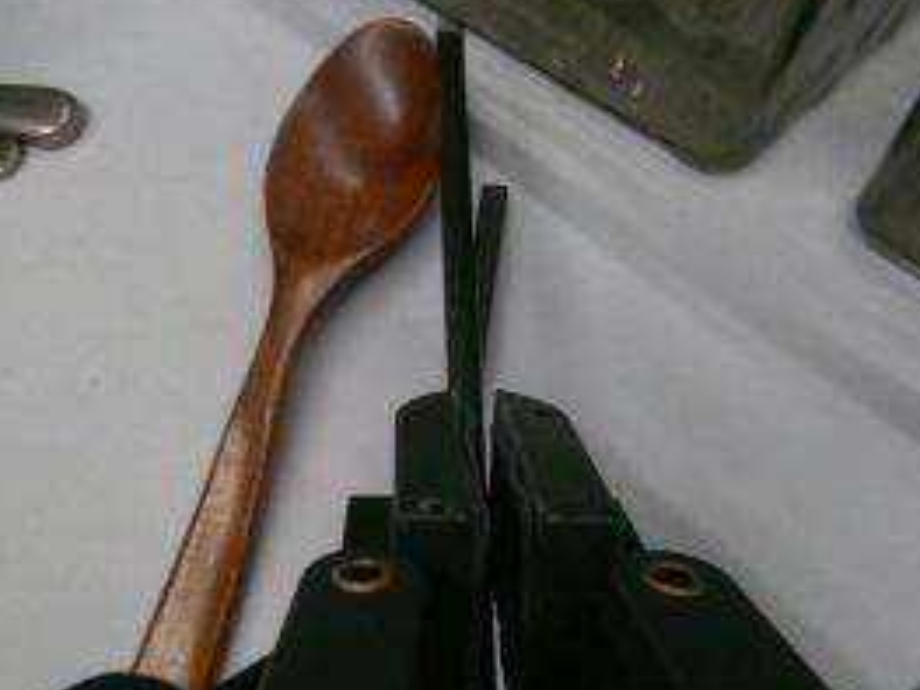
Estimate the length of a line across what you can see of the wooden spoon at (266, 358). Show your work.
Physical span ≈ 13.5 cm
Edges: (161, 592), (414, 30)
Span in pixels = √((414 - 161)² + (592 - 30)²) = 616 px
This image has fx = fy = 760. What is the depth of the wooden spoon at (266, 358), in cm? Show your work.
Distance from the camera = focal length · physical span / span in pixels = 760 · 13.5 / 616 = 16.7 cm
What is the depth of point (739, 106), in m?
0.155
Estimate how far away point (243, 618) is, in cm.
14.0
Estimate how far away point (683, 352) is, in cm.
15.2
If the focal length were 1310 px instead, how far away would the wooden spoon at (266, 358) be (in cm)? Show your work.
Distance from the camera = focal length · physical span / span in pixels = 1310 · 13.5 / 616 = 28.7 cm
